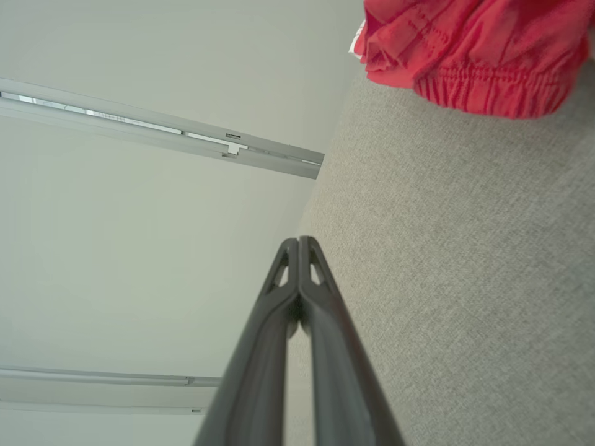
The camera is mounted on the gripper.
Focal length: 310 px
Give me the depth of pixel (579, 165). Approx. 125 mm.
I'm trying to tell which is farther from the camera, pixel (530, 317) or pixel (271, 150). Pixel (271, 150).
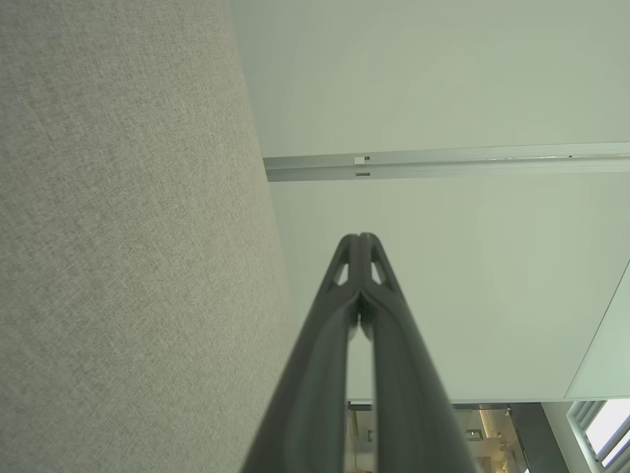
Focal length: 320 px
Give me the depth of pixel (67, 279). Approx. 165 mm.
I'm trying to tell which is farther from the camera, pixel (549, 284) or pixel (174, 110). Pixel (549, 284).
